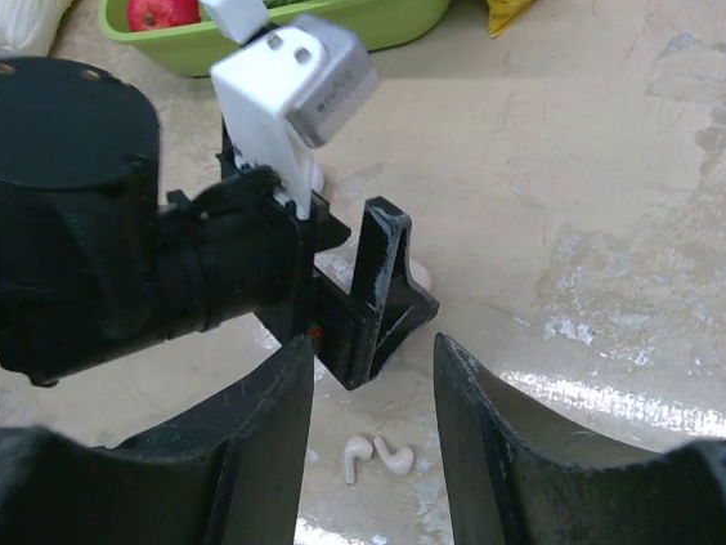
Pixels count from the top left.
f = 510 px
Given the surface at (99,293) and the surface at (458,25), the farther one from the lens is the surface at (458,25).
Looking through the camera, the surface at (479,275) is about 35 centimeters away.
Between the surface at (601,400) and the surface at (464,68), the lens is nearest to the surface at (601,400).
Between the surface at (345,352) and the surface at (182,391), the one that comes first in depth is the surface at (345,352).
